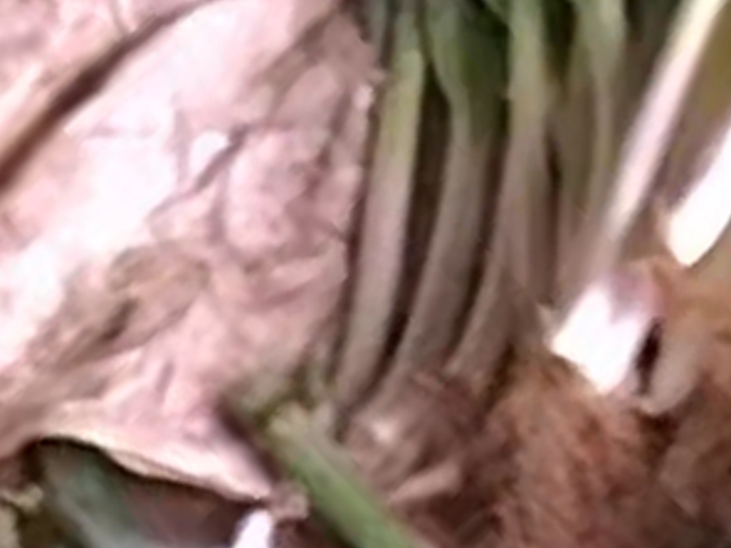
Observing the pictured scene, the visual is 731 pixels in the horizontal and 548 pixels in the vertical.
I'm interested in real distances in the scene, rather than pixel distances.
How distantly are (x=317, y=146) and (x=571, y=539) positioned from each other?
39.2 centimetres

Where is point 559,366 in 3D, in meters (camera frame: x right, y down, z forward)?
(0.098, 0.047, 0.912)

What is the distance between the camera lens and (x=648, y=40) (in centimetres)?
109.4

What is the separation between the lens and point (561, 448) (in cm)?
92.7

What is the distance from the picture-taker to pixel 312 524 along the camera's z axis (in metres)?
0.97

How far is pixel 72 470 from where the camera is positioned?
1024 millimetres

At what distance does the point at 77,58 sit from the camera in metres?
1.29

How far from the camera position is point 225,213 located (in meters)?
1.19

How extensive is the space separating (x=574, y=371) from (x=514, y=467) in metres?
0.09

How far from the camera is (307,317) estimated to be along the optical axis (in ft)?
3.65

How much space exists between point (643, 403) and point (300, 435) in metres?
0.19

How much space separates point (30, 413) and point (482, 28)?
41.2cm

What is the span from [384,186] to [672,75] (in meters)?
0.23

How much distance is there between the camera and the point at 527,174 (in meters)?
1.12

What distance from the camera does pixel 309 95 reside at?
125.4 cm

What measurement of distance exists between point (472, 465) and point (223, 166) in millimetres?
320

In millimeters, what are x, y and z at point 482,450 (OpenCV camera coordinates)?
(64, 95, 982)

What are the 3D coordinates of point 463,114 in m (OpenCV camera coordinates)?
(0.065, -0.106, 1.191)
